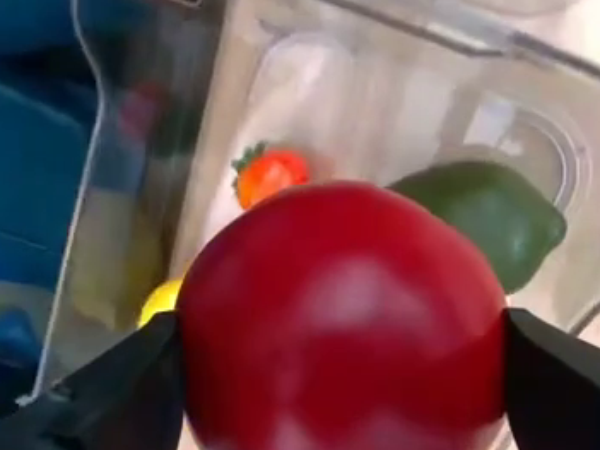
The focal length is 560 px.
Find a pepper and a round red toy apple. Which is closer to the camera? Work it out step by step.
Pepper: pixel (476, 194), depth ≈ 18.5 cm
Round red toy apple: pixel (344, 298), depth ≈ 8.8 cm
Comparison: 8.8 < 18.5
Closer: round red toy apple
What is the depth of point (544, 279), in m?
0.223
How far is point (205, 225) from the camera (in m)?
0.284
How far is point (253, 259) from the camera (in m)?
0.093
